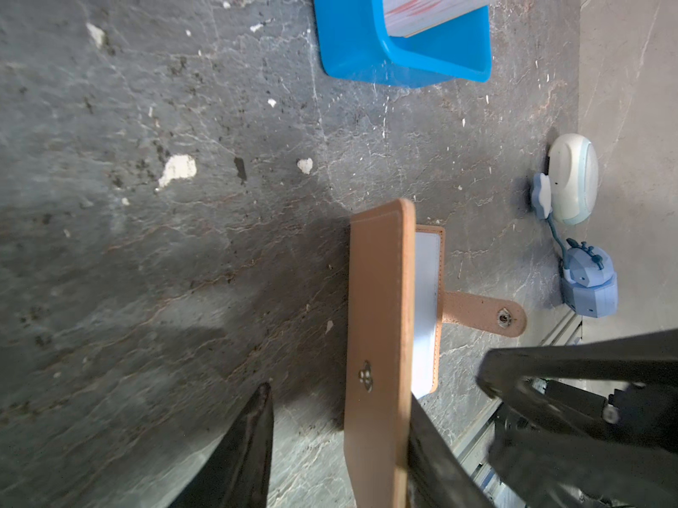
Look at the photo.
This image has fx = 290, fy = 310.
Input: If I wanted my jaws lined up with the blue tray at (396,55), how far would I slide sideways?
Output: 2.3cm to the right
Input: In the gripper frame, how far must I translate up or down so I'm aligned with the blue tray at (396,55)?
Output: 9.8cm up
